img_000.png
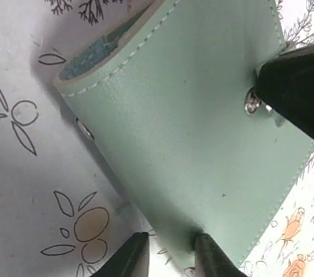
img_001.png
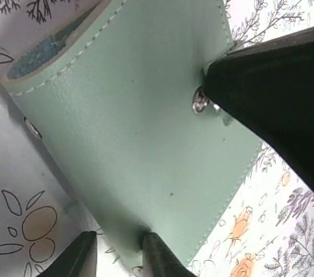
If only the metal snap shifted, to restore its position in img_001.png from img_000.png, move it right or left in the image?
left
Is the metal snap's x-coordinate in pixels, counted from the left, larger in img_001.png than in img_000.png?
no
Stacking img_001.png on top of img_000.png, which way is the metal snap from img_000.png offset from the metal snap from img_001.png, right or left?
right
